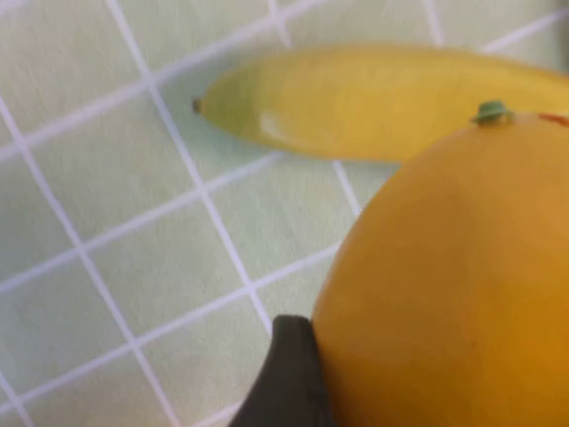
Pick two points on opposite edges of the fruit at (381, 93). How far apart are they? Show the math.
Real size ~ 3.5 cm
Edge pixels: (379, 159), (384, 46)
Size in the image = sqrt((384 - 379)**2 + (159 - 46)**2) = 113 px
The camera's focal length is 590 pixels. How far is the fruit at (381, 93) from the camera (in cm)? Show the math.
Depth = focal length * real size / size in the image = 590 * 3.5 / 113 = 18.3 cm
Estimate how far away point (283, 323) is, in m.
0.108
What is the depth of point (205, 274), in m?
0.226
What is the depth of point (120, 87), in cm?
21.3
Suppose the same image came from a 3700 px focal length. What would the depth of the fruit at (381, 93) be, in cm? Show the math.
Depth = focal length * real size / size in the image = 3700 * 3.5 / 113 = 114.6 cm
